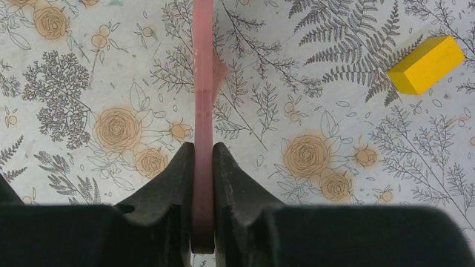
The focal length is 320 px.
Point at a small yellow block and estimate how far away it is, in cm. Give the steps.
Pixel: (436, 56)
Edge pixels: (414, 50), (438, 80)
Size in pixels = sqrt((438 - 414)^2 + (80 - 50)^2) = 38 px
True size: about 3.3 cm
Distance = focal length * true size / size in pixels = 320 * 3.3 / 38 = 27.8 cm
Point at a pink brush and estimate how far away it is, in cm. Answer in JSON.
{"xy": [203, 193], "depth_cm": 11.6}
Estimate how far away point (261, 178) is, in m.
0.293
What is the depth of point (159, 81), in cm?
27.9
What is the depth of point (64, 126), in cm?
27.8
